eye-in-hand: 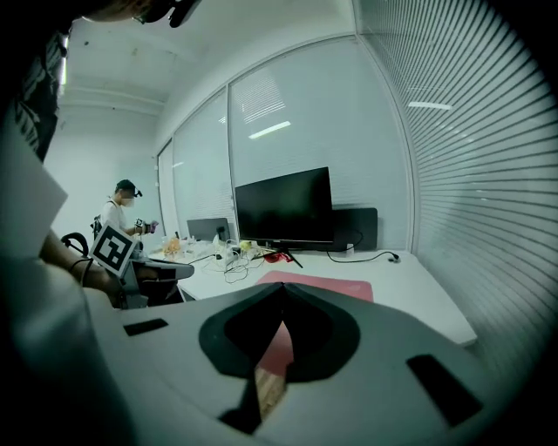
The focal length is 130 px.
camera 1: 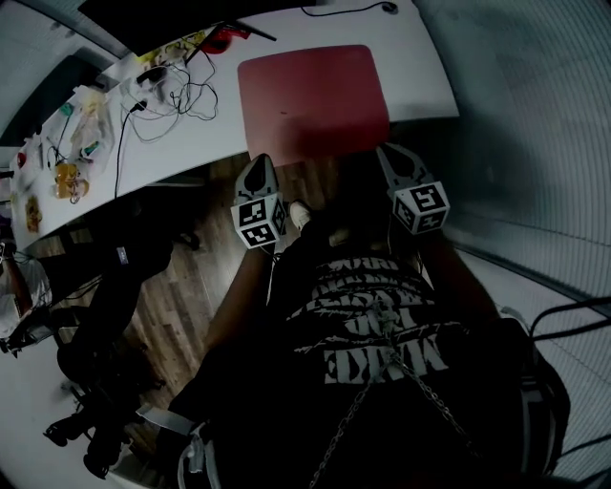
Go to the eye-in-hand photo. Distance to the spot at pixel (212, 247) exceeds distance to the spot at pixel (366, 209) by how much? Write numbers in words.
Thirty-three centimetres.
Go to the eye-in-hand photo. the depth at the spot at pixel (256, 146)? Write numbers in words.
Ninety-one centimetres.
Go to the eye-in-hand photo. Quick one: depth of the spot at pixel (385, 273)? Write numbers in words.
Forty-five centimetres.
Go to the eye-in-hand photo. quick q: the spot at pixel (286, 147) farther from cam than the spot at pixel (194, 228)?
No.
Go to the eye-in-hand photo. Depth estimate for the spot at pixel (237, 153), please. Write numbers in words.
One hundred centimetres.
